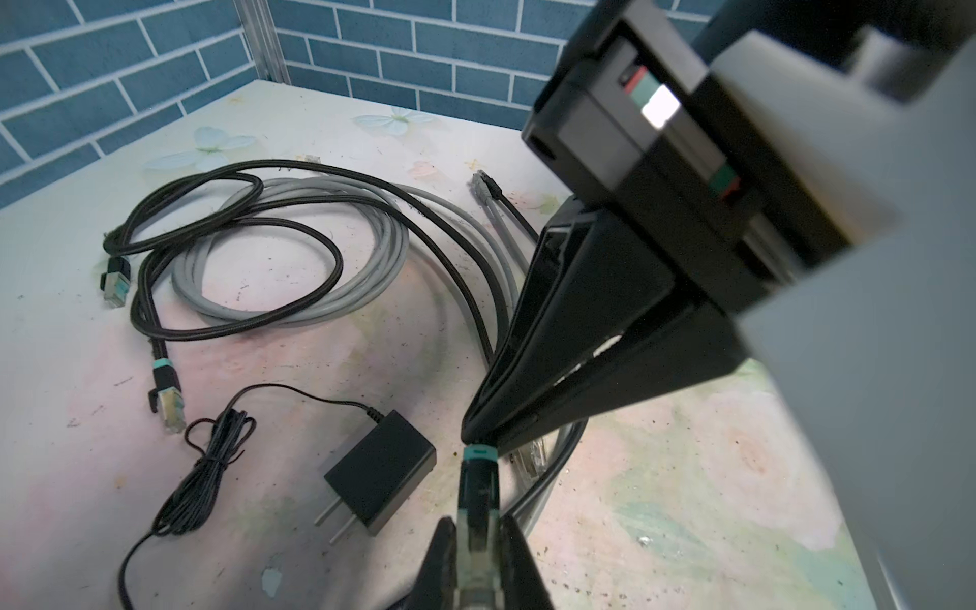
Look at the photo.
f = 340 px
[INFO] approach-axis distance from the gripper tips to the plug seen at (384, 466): 0.071 metres
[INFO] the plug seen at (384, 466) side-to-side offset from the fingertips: 0.046 metres left
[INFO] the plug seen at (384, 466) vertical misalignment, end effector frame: 0.052 metres down
